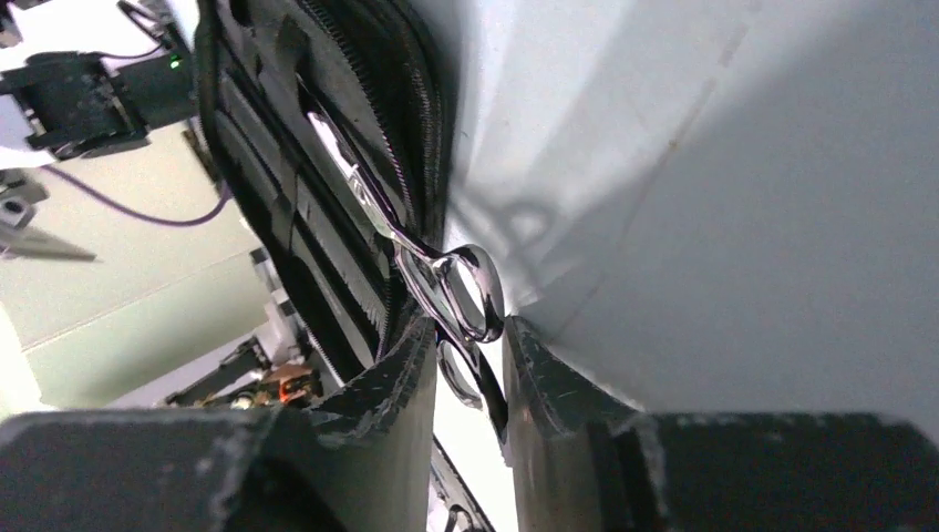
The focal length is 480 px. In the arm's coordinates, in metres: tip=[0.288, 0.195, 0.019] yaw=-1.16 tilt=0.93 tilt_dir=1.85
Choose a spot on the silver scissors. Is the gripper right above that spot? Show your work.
Silver scissors: pixel (471, 321)
Spot straight below the gripper: (471, 322)
Offset right in the picture: about 0.000 m
Offset up in the picture: about 0.001 m
Picture right, in the arm's axes = (cos(yaw), sin(yaw)) = (cos(-1.16), sin(-1.16)) = (0.399, -0.917)
Picture up, in the arm's axes = (-sin(yaw), cos(yaw)) = (0.917, 0.399)
Move = offset right * picture right + offset up * picture up = 0.000 * (0.399, -0.917) + 0.001 * (0.917, 0.399) = (0.001, 0.000) m
Goal = tip + move = (0.288, 0.195) + (0.001, 0.000) = (0.289, 0.195) m
Length of the move = sqrt(0.001^2 + 0.000^2) = 0.001 m
Lined up (within 0.02 m)? 0.001 < 0.02, so yes
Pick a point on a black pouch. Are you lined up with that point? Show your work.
Black pouch: pixel (288, 52)
Spot straight below the gripper: (471, 322)
Offset right in the picture: about -0.110 m
Offset up in the picture: about 0.051 m
Picture right, in the arm's axes = (cos(yaw), sin(yaw)) = (cos(-1.16), sin(-1.16)) = (0.399, -0.917)
Picture up, in the arm's axes = (-sin(yaw), cos(yaw)) = (0.917, 0.399)
Move = offset right * picture right + offset up * picture up = -0.110 * (0.399, -0.917) + 0.051 * (0.917, 0.399) = (0.003, 0.121) m
Goal = tip + move = (0.288, 0.195) + (0.003, 0.121) = (0.291, 0.316) m
Length of the move = sqrt(0.003^2 + 0.121^2) = 0.121 m
Lined up (within 0.02 m)? 0.121 >= 0.02, so no
